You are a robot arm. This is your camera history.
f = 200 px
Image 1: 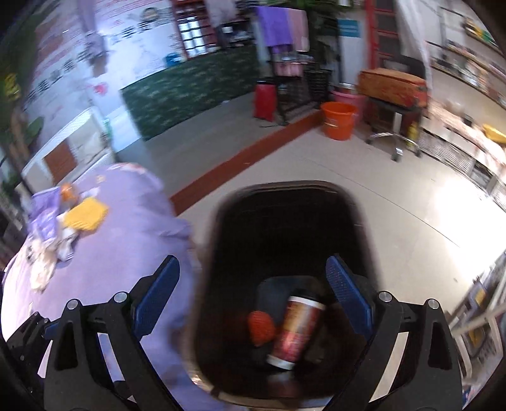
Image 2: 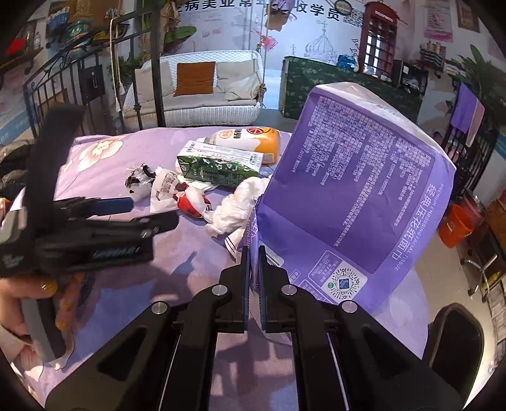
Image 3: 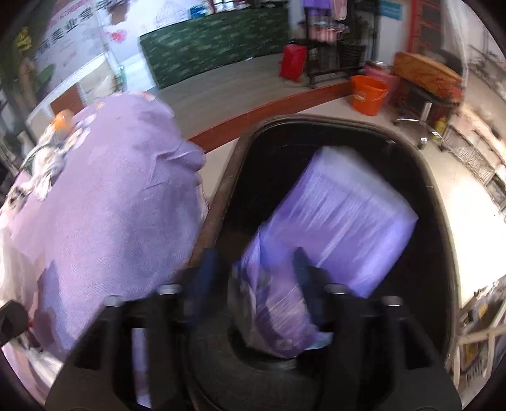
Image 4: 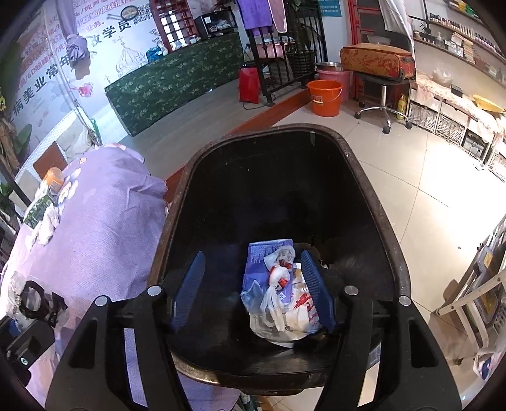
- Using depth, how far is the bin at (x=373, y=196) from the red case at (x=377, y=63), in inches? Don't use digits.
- Fifty-two inches.
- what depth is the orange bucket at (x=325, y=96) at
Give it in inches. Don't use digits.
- Fifty inches.
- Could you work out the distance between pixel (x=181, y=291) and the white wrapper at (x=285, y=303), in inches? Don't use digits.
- Ten inches.
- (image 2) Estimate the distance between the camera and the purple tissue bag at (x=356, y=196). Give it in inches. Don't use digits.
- Four inches.
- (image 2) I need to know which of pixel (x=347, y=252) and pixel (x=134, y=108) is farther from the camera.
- Pixel (x=134, y=108).
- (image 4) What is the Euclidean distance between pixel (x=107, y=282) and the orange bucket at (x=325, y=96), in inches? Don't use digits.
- Sixty-three inches.
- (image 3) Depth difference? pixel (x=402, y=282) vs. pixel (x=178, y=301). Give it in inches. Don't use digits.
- Three inches.
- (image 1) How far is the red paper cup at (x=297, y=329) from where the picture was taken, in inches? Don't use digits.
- Thirteen inches.
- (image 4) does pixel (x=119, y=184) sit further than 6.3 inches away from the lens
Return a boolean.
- True
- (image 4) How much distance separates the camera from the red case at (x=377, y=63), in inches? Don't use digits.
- Thirty-two inches.
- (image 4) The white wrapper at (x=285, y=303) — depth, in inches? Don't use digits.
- Twelve inches.
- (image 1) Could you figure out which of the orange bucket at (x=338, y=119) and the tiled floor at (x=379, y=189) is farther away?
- The orange bucket.
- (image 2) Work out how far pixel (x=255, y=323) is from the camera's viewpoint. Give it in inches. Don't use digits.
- Six inches.
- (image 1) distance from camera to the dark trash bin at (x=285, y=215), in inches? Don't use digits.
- Thirteen inches.
